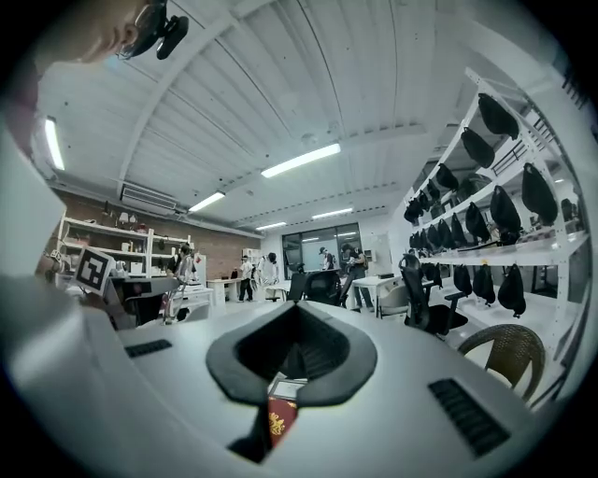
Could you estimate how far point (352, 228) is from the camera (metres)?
It's about 4.490 metres away.
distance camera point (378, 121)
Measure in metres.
I'd estimate 1.490 metres.
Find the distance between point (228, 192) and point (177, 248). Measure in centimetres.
Estimated: 212.5 centimetres.
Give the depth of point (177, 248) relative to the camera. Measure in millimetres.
Somewhere near 3038 millimetres.
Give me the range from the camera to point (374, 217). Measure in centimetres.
That's 450.3 centimetres.
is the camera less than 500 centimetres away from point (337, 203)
Yep.
